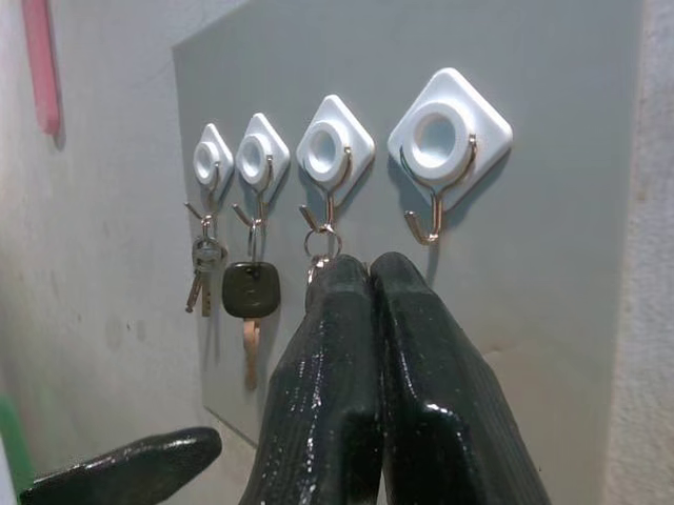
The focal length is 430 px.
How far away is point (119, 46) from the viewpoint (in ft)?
1.265

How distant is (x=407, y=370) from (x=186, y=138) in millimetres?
295

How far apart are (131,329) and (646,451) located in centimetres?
48.5

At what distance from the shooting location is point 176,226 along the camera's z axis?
0.355 meters

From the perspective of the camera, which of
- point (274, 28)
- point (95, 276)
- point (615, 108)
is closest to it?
point (615, 108)

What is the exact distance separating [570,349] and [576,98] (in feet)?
0.273

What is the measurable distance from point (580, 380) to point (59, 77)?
637 mm

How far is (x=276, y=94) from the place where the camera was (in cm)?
23.4

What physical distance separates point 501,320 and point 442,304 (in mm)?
99

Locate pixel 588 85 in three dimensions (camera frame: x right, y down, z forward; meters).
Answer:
(0.078, -0.051, 0.132)

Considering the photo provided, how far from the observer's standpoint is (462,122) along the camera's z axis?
150mm

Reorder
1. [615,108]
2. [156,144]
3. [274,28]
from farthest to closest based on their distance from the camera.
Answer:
1. [156,144]
2. [274,28]
3. [615,108]

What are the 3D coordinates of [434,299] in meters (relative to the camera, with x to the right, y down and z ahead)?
(0.017, 0.009, 0.076)

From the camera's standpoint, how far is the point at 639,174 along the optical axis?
12.6cm

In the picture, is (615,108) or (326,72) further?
(326,72)

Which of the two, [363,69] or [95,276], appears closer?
[363,69]

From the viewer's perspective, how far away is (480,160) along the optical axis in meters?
0.152

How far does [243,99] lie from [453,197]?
152 mm

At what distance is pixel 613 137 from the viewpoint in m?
0.129

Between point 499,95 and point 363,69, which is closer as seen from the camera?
point 499,95

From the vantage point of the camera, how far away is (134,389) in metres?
0.514

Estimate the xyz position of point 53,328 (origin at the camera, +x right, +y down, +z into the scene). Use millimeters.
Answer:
(-533, 150, 804)

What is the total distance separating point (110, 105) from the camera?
426 mm
